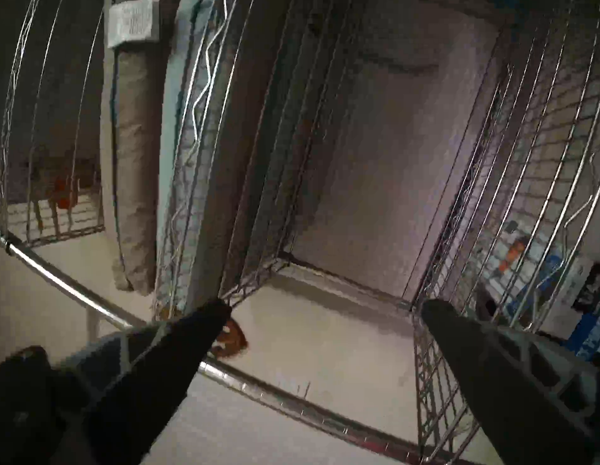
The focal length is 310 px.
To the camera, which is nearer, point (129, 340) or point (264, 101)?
point (129, 340)

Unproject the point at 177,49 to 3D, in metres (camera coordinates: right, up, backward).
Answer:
(-0.148, 0.217, -0.347)

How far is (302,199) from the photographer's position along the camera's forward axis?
760 mm

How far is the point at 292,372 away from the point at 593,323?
82.7cm

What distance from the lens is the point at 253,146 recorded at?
0.454 metres

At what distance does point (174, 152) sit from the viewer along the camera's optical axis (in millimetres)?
381

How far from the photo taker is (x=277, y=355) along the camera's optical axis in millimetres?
940

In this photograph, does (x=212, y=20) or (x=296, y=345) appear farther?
(x=296, y=345)

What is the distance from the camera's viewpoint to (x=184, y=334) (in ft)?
0.303

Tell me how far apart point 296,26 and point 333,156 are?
436 mm

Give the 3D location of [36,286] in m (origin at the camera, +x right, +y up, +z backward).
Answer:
(-1.216, -0.247, -1.282)

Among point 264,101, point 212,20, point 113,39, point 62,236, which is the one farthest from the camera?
point 62,236

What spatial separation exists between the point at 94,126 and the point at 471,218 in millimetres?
1020

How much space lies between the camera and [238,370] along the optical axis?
36.9 centimetres

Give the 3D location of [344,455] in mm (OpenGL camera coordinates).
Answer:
(147, -783, -991)

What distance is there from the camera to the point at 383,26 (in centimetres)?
74.2

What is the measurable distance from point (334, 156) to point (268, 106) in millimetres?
426

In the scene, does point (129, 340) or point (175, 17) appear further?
point (175, 17)

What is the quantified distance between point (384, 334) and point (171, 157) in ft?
2.304

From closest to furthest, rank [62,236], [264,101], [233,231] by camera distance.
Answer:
[264,101] → [233,231] → [62,236]

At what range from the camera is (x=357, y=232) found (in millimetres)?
883

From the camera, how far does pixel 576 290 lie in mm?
257

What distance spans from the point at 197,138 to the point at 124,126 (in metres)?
0.153
